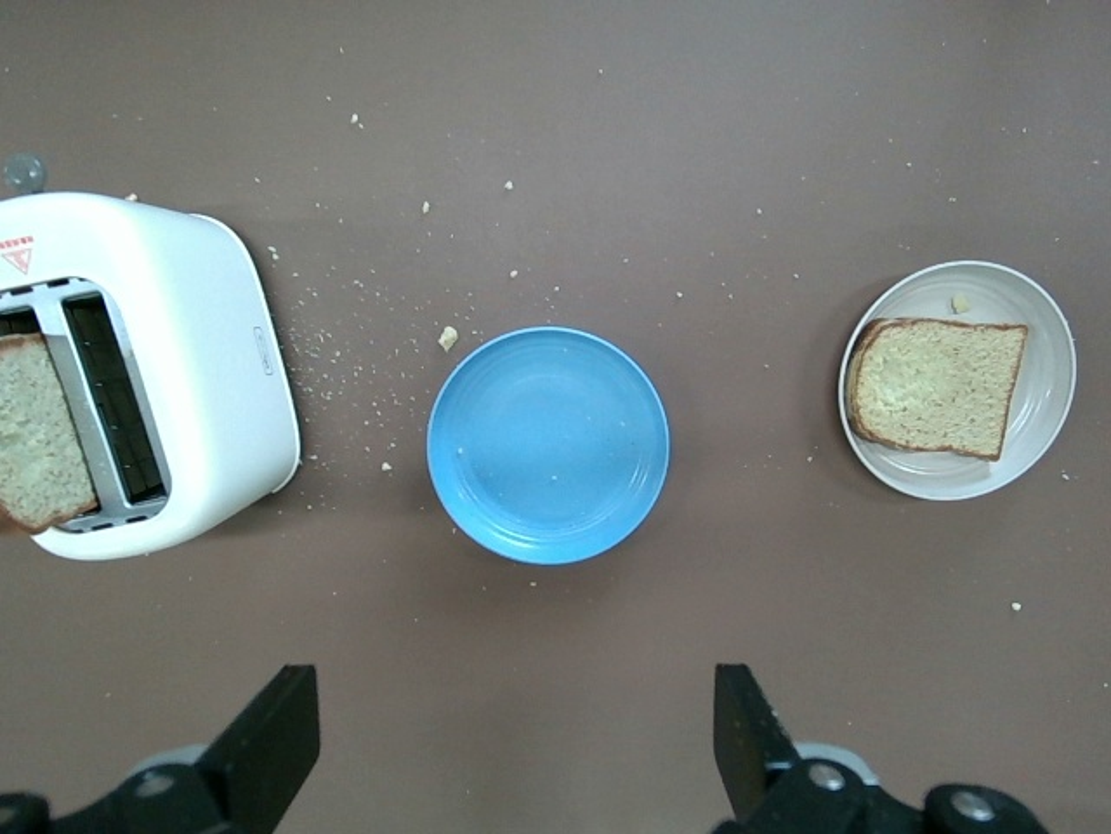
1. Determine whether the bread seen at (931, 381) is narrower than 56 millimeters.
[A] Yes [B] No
B
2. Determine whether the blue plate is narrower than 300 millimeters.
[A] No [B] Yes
B
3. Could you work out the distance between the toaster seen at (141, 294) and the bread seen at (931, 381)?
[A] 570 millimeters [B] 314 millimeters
A
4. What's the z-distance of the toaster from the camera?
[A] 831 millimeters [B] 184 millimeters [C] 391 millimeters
C
